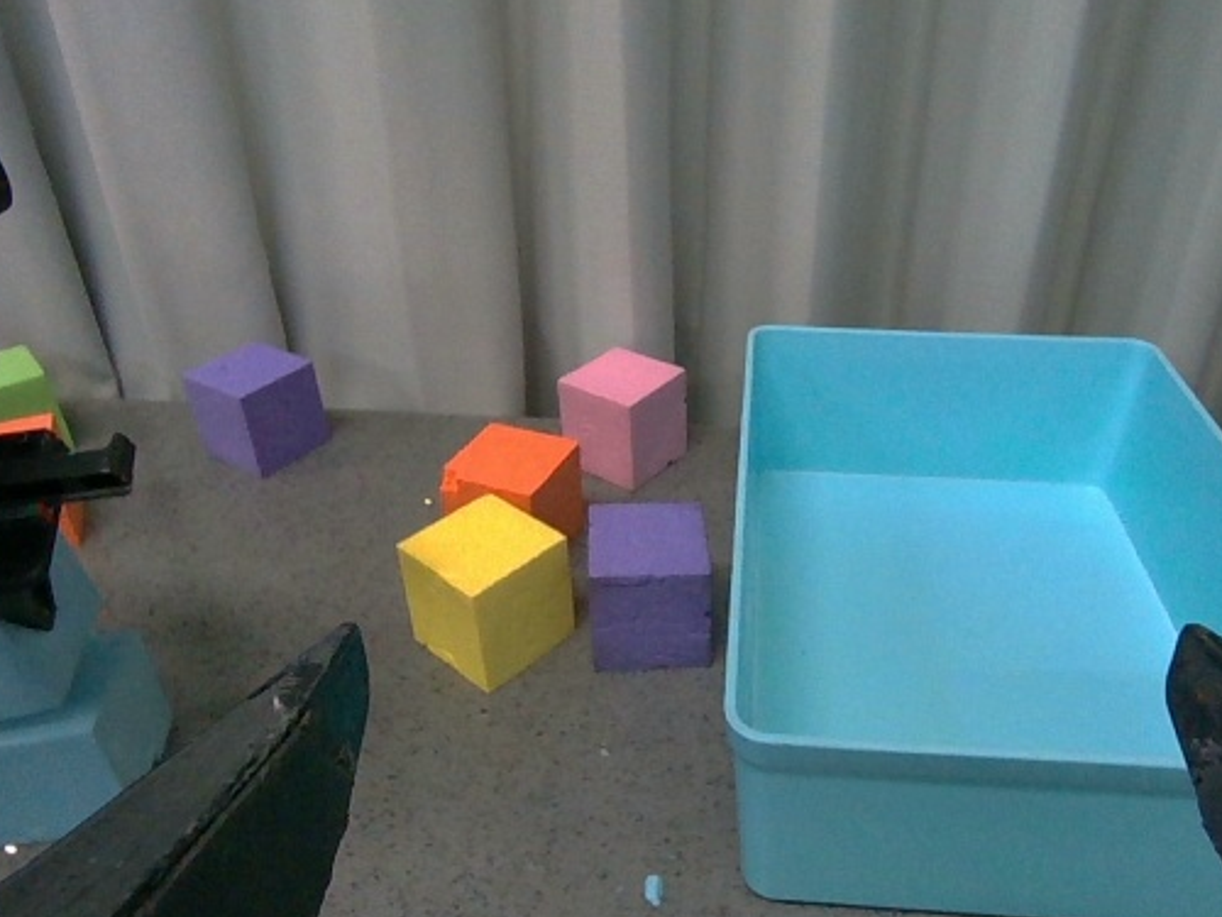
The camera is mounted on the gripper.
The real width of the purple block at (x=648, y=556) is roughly 56 mm.
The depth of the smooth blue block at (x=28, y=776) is 380 mm.
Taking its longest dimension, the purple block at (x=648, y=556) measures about 81 mm.
